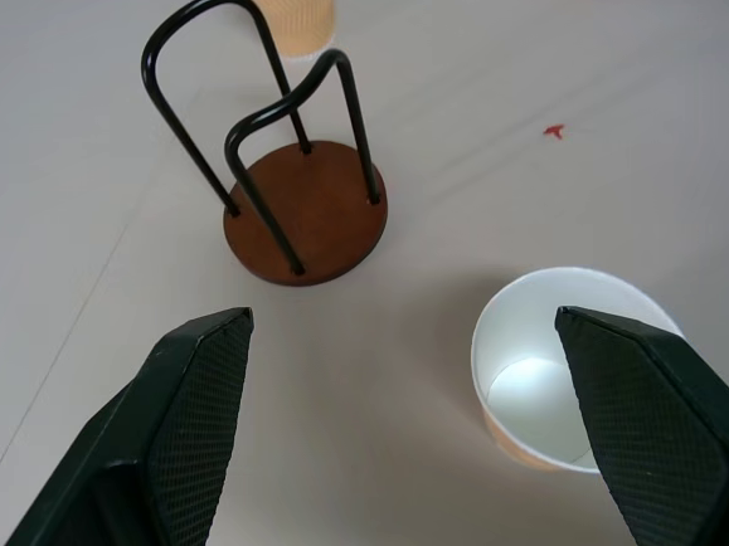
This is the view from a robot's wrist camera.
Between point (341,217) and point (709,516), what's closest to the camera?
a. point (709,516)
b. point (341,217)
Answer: a.
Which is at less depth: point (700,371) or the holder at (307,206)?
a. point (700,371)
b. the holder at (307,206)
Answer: a.
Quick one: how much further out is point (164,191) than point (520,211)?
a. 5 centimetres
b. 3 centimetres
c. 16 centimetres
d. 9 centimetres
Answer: a.
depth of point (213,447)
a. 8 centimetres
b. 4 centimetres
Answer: a.
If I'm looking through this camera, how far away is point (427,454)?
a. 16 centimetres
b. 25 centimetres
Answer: b.
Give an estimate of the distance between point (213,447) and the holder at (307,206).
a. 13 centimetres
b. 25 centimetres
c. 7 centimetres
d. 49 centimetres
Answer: b.
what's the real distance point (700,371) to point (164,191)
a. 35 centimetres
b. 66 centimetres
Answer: a.
